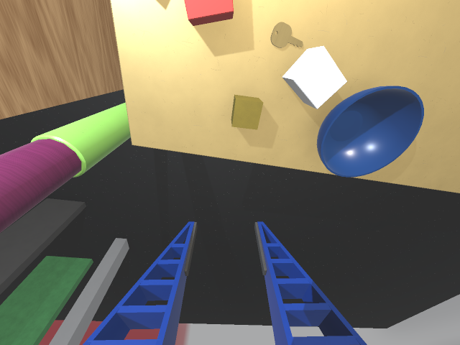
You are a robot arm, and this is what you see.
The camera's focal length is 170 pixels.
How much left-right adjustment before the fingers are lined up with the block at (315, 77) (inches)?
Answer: 4.7in to the right.
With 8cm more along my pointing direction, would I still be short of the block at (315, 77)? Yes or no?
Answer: Yes.
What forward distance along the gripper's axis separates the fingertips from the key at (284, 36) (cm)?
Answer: Approximately 21.8cm.
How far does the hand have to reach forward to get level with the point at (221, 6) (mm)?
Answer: Approximately 183mm.
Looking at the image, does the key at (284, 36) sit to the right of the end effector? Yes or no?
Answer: Yes.
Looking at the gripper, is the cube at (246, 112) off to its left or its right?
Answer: Right.
